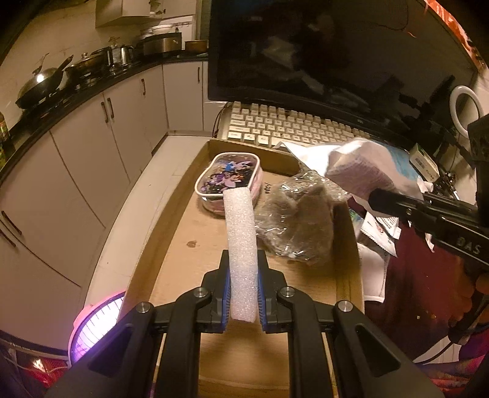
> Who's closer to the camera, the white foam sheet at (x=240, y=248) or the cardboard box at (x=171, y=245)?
The white foam sheet is nearer the lens.
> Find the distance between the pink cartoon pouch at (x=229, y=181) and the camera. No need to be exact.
Around 22 centimetres.
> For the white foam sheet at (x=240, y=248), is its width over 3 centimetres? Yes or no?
No
